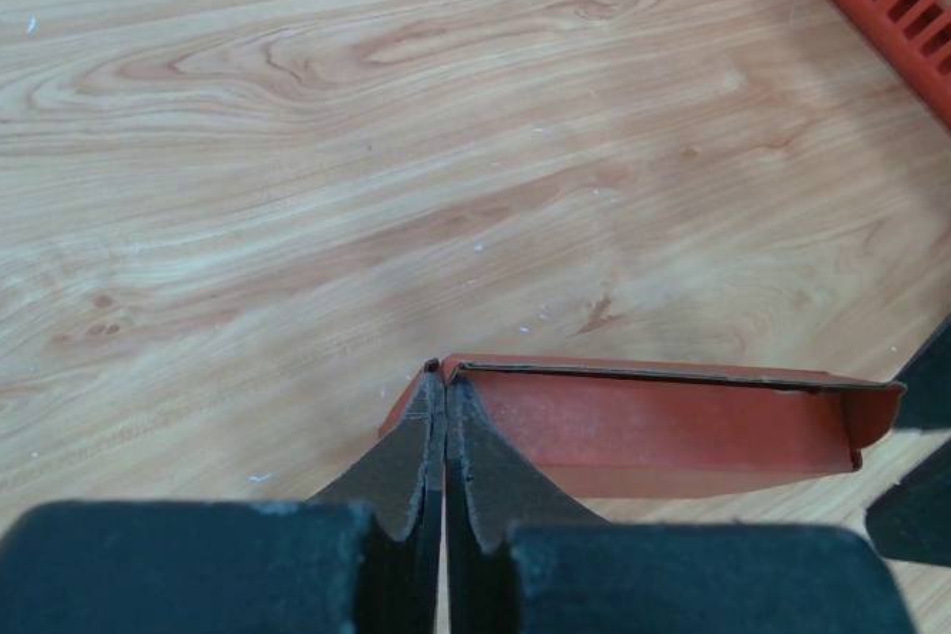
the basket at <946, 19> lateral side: Right
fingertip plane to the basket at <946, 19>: 26 cm
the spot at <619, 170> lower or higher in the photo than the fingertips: Higher
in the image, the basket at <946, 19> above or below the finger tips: Above
